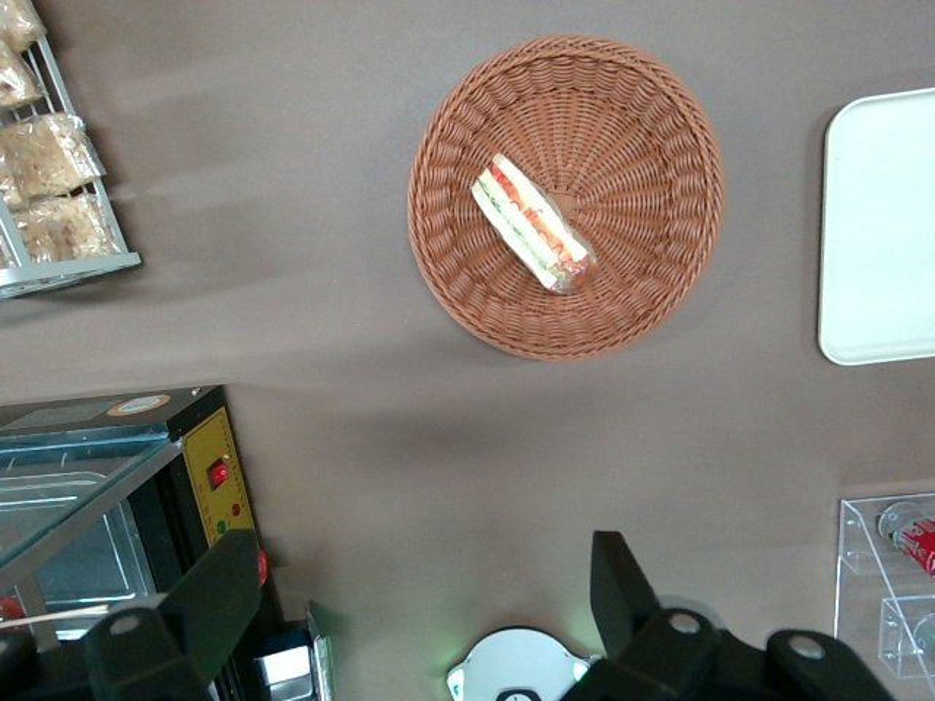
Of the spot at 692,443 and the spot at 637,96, the spot at 637,96 is higher.
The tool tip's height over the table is 46 cm.
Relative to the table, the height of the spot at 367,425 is 0 cm.
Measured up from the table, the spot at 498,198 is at 6 cm.
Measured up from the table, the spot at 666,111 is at 4 cm.
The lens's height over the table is 61 cm.
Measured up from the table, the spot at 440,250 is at 3 cm.
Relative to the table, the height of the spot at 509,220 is 8 cm.
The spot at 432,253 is 4 cm above the table.
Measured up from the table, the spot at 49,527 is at 26 cm.
